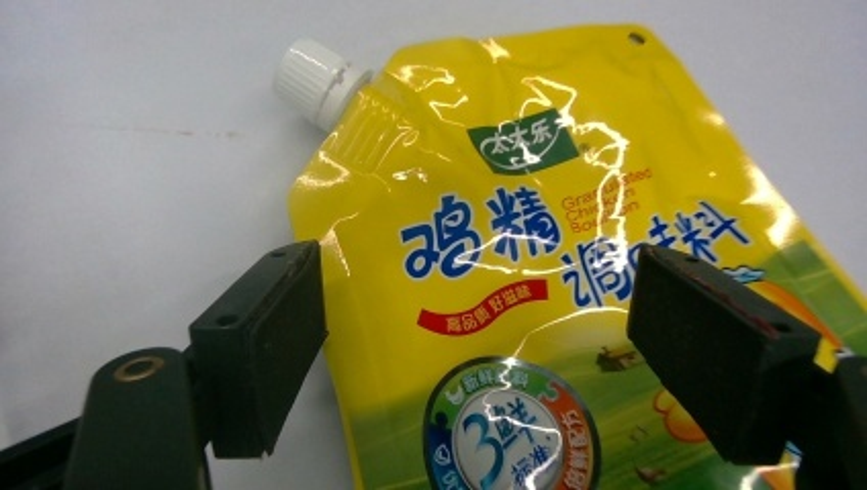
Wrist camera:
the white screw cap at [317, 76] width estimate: 2.2 centimeters
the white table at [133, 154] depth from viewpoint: 13.3 centimeters
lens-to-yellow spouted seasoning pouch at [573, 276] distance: 12.7 centimeters
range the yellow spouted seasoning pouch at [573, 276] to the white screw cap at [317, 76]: 9.1 centimeters
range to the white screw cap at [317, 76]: 12.1 centimeters
